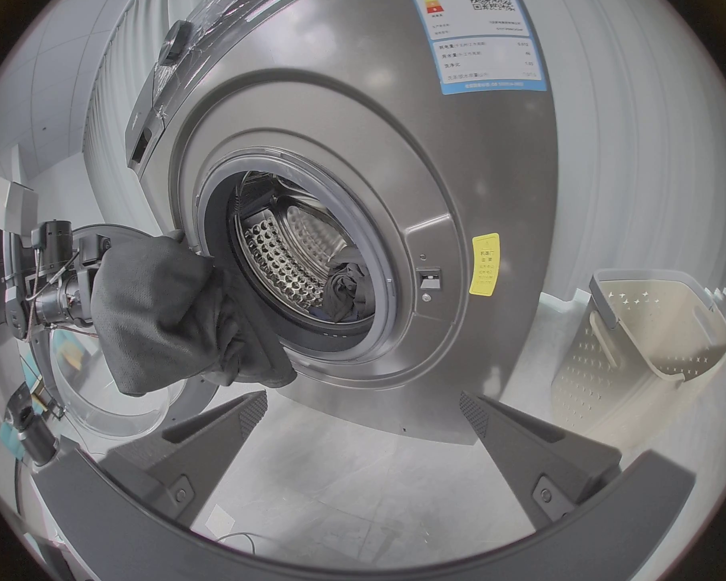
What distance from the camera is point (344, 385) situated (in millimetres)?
374

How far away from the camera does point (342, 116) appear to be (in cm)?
12.3

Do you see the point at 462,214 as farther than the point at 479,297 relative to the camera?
No

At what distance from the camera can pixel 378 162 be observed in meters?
0.14

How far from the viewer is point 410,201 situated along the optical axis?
14.9cm

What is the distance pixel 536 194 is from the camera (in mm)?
106

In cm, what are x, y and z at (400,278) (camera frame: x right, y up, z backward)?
(3.6, 1.2, -19.5)

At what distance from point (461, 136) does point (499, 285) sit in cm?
11.7

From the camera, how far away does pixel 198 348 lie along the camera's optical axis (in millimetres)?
142

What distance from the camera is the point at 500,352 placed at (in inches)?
7.62

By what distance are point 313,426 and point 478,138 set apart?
697 millimetres

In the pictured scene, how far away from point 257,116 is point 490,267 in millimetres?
241

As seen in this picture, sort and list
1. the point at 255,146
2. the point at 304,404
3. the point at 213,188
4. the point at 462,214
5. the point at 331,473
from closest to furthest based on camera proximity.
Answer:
the point at 462,214 < the point at 255,146 < the point at 213,188 < the point at 331,473 < the point at 304,404

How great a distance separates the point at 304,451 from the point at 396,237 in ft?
2.00

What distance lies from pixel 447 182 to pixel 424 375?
0.768ft

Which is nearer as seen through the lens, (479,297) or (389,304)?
(479,297)

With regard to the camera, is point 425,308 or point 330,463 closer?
point 425,308

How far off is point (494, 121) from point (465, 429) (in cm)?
45.8

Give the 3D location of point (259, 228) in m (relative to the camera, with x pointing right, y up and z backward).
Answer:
(-0.279, 0.169, -0.512)

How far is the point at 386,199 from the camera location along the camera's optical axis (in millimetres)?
156

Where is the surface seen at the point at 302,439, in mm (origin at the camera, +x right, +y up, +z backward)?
(-174, -433, -506)

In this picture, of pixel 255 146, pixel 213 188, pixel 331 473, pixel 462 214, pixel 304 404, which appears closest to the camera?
pixel 462 214

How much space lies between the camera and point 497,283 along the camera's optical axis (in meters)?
0.15
